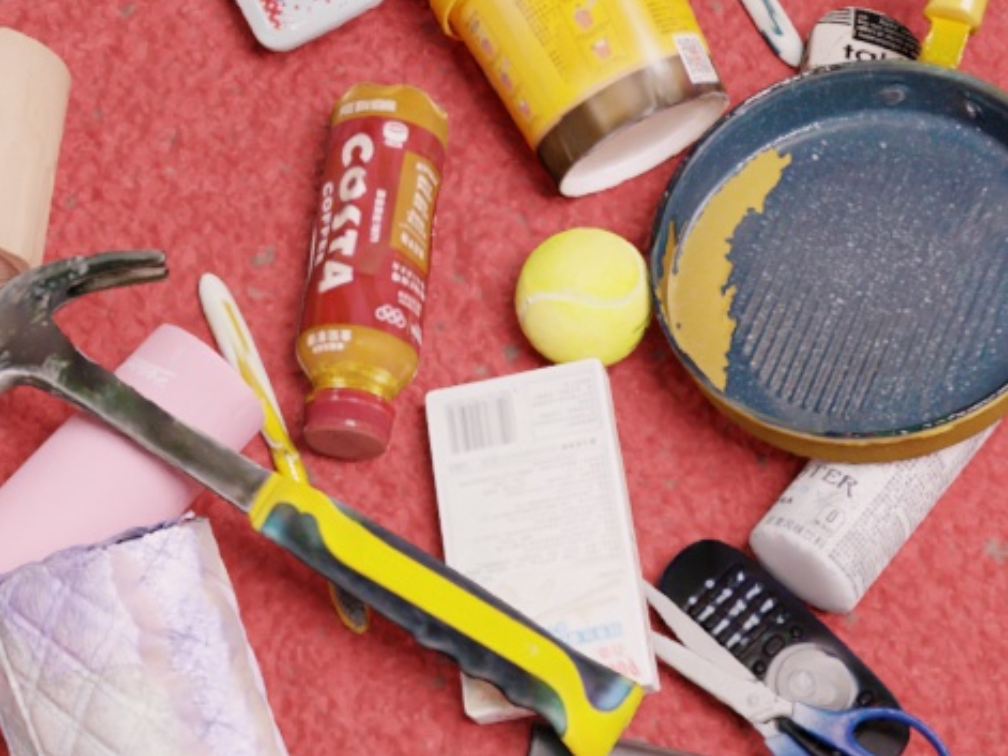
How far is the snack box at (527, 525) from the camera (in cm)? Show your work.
Opposite edges: (591, 359), (646, 688)
Actual size across the line of sight ≈ 15.2 cm
Size in pixels = √((646 - 591)² + (688 - 359)²) = 334 px
Focal length ≈ 1960 px
Depth = focal length × actual size / size in pixels = 1960 × 15.2 / 334 = 89.2 cm
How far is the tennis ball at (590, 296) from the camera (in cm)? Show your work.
Opposite edges: (585, 226), (585, 360)
Actual size across the line of sight ≈ 6.3 cm
Size in pixels = 360 - 226 = 134 px
Depth = focal length × actual size / size in pixels = 1960 × 6.3 / 134 = 92.1 cm
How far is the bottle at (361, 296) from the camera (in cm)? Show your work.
Opposite edges: (392, 85), (343, 460)
Actual size across the line of sight ≈ 17.7 cm
Size in pixels = √((392 - 343)² + (460 - 85)²) = 378 px
Depth = focal length × actual size / size in pixels = 1960 × 17.7 / 378 = 91.8 cm
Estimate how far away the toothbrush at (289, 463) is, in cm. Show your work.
Opposite edges: (206, 273), (359, 633)
Actual size across the line of sight ≈ 18.1 cm
Size in pixels = √((359 - 206)² + (633 - 273)²) = 391 px
Depth = focal length × actual size / size in pixels = 1960 × 18.1 / 391 = 90.7 cm
